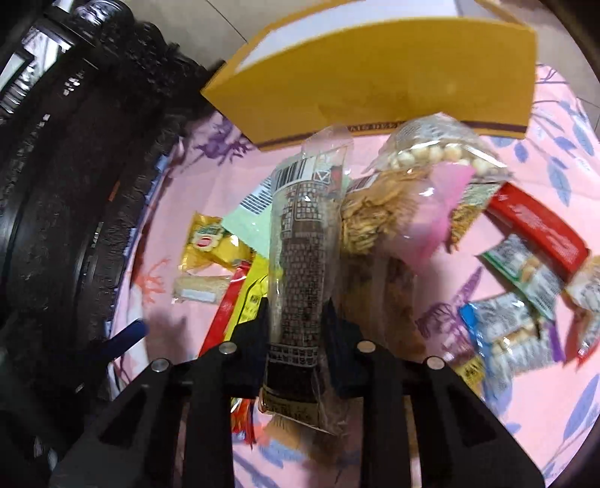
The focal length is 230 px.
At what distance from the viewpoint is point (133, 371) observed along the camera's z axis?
290 mm

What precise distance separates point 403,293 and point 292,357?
8.0 cm

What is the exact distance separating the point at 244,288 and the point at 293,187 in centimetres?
9.5

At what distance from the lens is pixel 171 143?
382 mm

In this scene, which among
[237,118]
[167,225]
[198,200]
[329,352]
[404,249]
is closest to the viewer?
[329,352]

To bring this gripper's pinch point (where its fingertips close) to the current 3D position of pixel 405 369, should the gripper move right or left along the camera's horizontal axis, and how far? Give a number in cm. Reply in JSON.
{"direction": "right", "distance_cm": 3.8}

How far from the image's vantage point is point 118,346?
0.488 ft

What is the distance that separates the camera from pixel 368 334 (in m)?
0.126

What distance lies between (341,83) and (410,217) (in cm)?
13.4

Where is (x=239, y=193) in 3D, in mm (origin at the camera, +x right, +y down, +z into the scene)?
(-74, -66, 284)

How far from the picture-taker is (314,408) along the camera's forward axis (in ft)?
0.287

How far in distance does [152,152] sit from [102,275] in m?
0.254

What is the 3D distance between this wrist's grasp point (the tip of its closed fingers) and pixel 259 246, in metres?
0.079

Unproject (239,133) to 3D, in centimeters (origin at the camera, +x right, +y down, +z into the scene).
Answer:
(-9.8, -19.1, 35.4)

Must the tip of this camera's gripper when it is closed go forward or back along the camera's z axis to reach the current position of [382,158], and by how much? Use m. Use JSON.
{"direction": "forward", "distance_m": 0.033}

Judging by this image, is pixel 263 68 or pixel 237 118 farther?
pixel 237 118

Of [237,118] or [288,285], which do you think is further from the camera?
[237,118]

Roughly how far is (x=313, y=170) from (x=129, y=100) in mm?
492

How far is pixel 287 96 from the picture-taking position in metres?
0.189

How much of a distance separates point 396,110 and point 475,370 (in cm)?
21.6

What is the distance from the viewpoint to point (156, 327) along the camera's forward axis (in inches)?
11.26

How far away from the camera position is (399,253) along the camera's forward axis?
112 mm

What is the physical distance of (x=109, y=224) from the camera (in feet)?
1.028

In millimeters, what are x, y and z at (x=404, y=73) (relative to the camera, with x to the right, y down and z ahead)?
(83, -133, 127)

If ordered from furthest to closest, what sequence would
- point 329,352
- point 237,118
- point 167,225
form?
point 167,225 > point 237,118 > point 329,352

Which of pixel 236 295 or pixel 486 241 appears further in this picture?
pixel 236 295

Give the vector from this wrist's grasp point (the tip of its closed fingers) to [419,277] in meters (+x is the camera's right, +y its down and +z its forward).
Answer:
(0.086, -0.014, 0.018)
